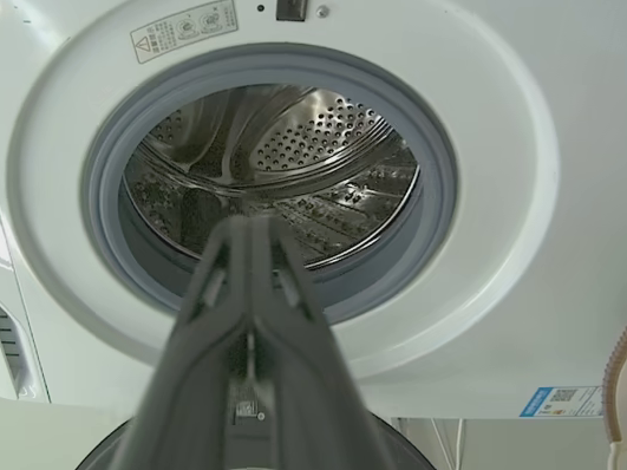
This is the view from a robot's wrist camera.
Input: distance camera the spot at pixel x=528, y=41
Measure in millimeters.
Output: About 432 millimeters from the camera.
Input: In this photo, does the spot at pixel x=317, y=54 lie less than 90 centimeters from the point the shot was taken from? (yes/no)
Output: Yes.
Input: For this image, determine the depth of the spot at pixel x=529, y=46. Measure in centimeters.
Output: About 43.5 centimeters from the camera.
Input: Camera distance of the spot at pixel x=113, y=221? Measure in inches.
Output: It's about 21.1 inches away.
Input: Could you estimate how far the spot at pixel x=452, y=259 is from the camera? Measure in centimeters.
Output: 60.1 centimeters, roughly.
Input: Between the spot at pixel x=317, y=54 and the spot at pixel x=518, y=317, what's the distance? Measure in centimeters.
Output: roughly 36.6 centimeters
